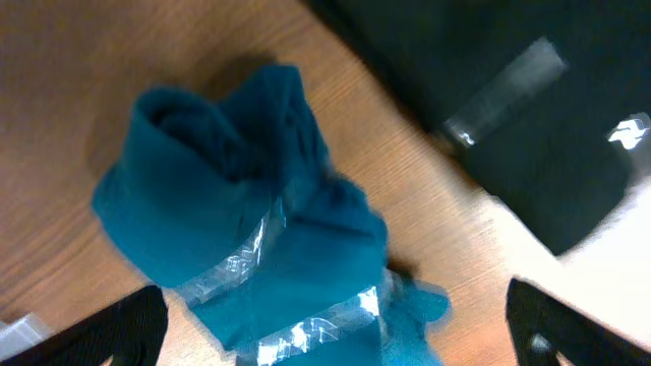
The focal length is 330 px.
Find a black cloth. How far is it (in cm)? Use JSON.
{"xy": [437, 46], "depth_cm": 14.2}
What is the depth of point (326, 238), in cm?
15.5
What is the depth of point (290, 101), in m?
0.166
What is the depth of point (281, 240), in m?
0.152
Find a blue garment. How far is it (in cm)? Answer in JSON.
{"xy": [214, 158], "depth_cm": 13.5}
